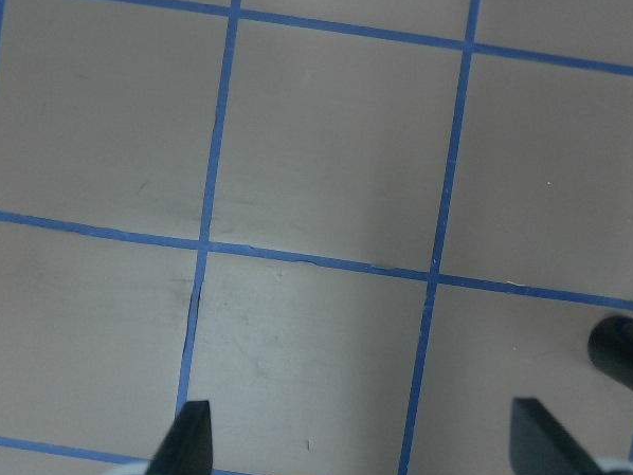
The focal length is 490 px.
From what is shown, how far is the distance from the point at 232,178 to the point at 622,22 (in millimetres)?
431

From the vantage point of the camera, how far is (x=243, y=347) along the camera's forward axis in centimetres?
51.4

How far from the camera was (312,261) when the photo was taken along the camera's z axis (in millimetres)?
509

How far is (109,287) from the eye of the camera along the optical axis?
0.512 metres

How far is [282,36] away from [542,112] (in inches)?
10.94

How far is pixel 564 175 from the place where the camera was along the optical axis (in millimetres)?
502

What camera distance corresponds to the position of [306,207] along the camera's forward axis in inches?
19.92

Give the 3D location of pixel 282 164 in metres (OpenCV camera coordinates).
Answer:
(-0.035, -0.075, 0.504)

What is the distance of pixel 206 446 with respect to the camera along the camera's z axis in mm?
143

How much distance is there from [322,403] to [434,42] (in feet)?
1.283

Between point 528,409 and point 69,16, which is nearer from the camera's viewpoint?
point 528,409

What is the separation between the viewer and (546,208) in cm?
50.4

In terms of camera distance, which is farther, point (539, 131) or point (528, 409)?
point (539, 131)

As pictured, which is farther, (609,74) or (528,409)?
(609,74)

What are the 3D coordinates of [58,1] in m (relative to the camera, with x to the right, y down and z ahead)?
(-0.263, -0.241, 0.496)

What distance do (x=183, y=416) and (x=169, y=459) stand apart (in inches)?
0.82

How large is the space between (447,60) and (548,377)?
0.347m

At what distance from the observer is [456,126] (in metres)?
0.500

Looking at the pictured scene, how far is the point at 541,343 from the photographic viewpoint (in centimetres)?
51.2

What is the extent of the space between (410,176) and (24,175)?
15.66 inches

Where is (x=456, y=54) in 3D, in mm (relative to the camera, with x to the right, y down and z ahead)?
(143, -187, 496)
